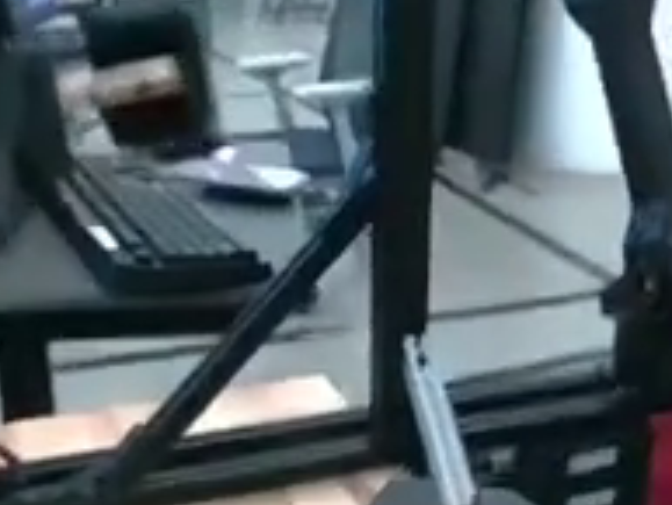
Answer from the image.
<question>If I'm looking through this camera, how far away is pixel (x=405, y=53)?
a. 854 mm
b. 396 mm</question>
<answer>a</answer>
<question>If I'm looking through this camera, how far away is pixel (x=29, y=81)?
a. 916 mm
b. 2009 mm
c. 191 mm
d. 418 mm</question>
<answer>d</answer>
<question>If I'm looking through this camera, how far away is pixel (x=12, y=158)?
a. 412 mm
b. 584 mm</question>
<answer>a</answer>
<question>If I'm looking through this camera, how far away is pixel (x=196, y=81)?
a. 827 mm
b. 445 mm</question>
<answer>b</answer>
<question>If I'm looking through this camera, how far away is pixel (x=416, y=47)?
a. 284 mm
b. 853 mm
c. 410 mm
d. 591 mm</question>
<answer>b</answer>
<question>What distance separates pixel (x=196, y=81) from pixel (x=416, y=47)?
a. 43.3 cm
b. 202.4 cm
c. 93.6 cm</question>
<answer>a</answer>
